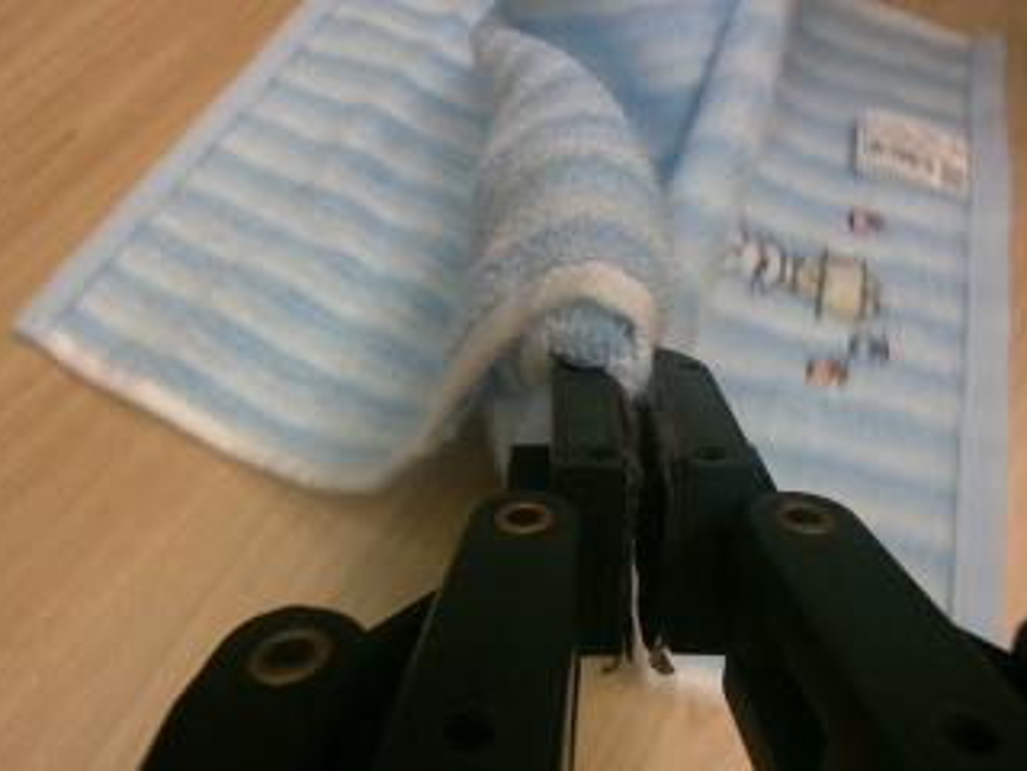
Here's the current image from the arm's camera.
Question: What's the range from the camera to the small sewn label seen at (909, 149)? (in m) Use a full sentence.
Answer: The estimated depth of the small sewn label seen at (909, 149) from the camera is 0.250 m.

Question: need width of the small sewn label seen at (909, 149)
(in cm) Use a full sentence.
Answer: The span of the small sewn label seen at (909, 149) from edge to edge is 4.1 cm.

